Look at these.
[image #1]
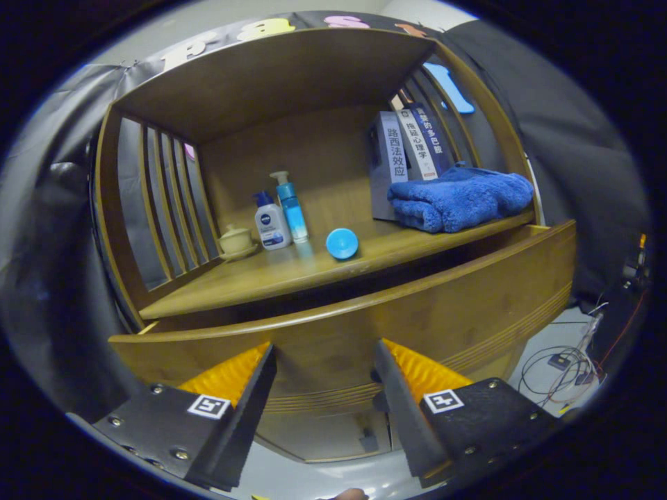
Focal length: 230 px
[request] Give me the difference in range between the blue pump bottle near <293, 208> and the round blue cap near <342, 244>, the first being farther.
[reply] 25.4 cm
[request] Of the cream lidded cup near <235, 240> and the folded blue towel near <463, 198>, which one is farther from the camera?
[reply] the cream lidded cup
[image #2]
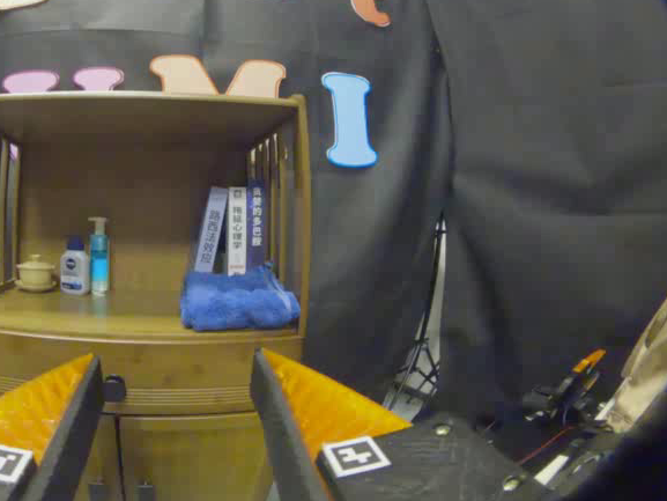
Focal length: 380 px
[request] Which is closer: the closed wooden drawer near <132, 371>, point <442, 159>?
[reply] the closed wooden drawer near <132, 371>
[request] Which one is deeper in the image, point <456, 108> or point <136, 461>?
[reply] point <456, 108>
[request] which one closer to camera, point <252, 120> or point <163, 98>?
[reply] point <163, 98>
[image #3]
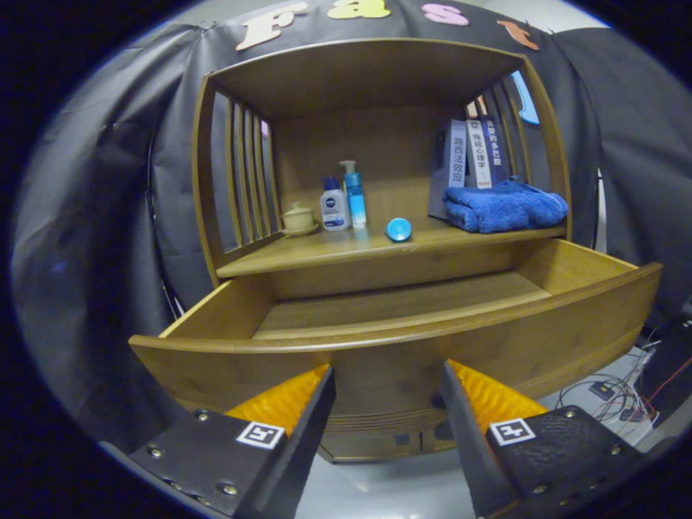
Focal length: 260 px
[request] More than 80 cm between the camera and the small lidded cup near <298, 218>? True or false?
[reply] false
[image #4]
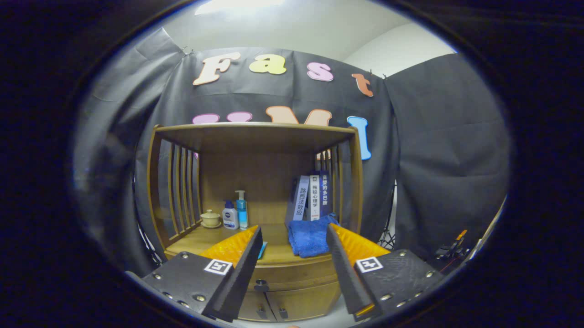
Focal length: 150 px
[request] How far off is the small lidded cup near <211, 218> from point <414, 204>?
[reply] 121.1 cm
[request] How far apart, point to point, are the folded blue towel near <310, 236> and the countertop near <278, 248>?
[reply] 11.9 cm
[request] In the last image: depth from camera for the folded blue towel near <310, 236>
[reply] 36.8 cm
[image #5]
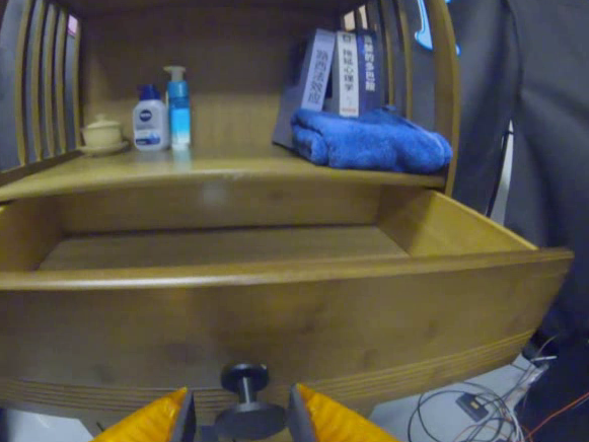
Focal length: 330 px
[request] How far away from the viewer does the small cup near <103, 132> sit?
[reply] 49.3 cm
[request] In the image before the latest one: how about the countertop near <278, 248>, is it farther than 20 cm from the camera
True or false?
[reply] true
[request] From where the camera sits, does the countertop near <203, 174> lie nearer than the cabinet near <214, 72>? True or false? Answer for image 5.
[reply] true
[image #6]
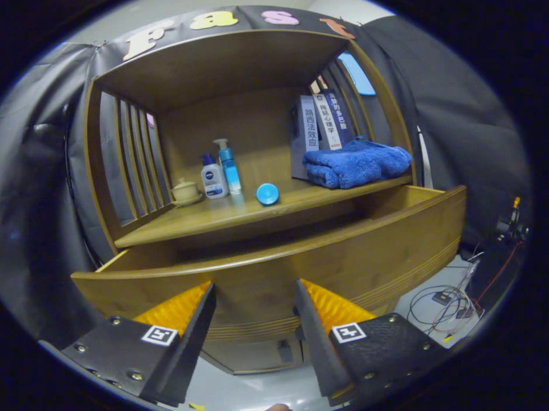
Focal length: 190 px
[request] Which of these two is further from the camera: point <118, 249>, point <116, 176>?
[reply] point <116, 176>
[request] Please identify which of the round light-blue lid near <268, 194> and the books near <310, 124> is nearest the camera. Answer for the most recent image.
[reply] the round light-blue lid
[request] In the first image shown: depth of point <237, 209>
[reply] 53.4 cm
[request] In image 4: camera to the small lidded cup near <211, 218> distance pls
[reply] 50.2 cm
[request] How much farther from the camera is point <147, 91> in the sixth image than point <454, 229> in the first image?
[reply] 10.7 cm
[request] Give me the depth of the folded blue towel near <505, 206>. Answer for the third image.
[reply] 29.5 cm
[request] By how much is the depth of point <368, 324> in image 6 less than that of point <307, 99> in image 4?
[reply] 69.5 cm
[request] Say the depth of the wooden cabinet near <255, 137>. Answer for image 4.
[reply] 41.8 cm
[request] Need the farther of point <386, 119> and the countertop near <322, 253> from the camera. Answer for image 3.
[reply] point <386, 119>
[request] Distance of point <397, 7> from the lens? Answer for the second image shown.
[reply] 113.5 cm
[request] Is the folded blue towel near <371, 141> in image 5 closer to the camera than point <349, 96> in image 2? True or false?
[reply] true
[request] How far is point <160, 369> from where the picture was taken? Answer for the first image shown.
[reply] 14.1 cm
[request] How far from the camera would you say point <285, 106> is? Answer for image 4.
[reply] 73.2 cm
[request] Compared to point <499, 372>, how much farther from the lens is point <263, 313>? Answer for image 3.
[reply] 29.1 cm
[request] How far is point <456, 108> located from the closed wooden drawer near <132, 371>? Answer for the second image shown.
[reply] 128.7 cm
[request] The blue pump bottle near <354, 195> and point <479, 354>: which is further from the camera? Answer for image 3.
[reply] the blue pump bottle near <354, 195>
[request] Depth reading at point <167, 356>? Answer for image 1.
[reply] 14.0 cm
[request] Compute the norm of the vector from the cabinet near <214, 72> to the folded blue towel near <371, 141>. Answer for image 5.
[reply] 41.6 cm
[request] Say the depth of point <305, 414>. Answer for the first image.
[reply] 14.9 cm
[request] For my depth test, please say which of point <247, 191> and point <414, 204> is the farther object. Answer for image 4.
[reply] point <414, 204>
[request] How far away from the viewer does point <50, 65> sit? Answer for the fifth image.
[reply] 37.3 cm
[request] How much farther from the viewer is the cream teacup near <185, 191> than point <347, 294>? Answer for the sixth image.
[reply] 31.3 cm
